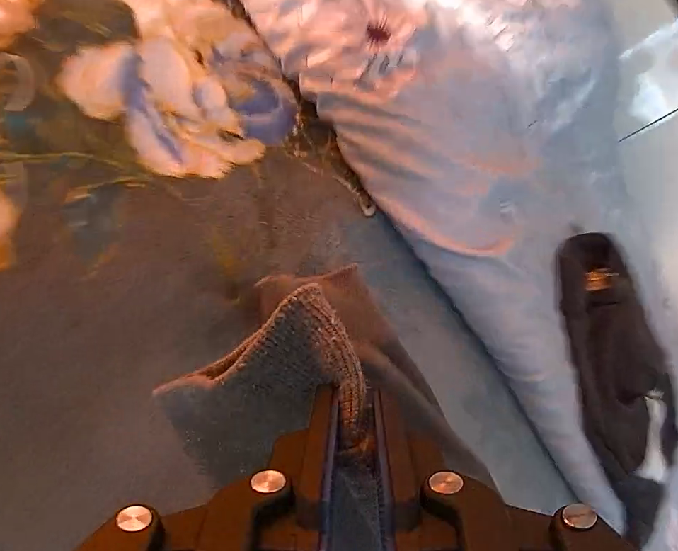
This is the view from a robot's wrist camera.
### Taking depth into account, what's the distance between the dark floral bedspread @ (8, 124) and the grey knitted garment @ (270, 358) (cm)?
21.6 centimetres.

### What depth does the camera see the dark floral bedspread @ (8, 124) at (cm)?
19.0 centimetres.

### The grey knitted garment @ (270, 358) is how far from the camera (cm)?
12.9 centimetres.

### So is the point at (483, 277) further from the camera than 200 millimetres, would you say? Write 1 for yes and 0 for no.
1

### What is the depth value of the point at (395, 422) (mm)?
96 millimetres.

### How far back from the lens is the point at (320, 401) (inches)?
4.4 inches.

